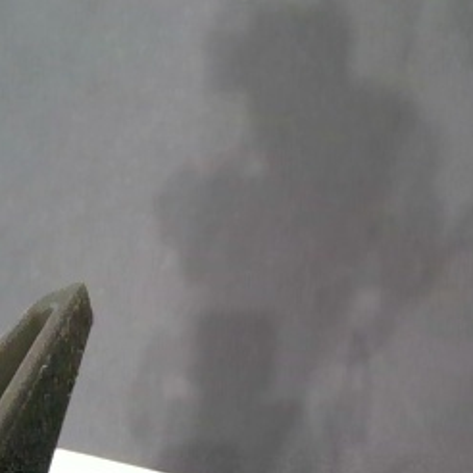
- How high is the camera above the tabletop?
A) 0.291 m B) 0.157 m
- A)
